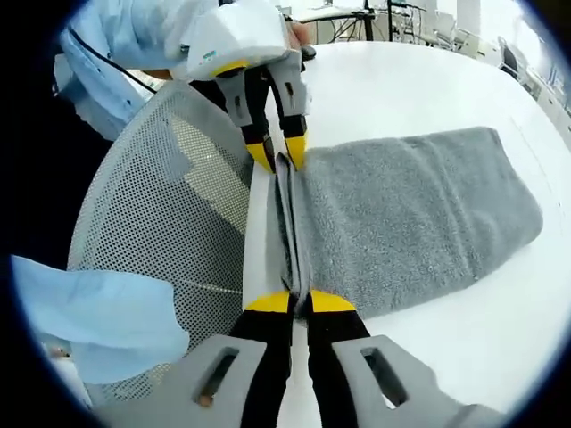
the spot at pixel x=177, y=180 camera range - 18.2 cm
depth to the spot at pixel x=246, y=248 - 19.7 cm
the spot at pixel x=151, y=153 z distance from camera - 16.0 cm
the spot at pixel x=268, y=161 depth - 21.1 cm
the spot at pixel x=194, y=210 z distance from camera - 18.9 cm
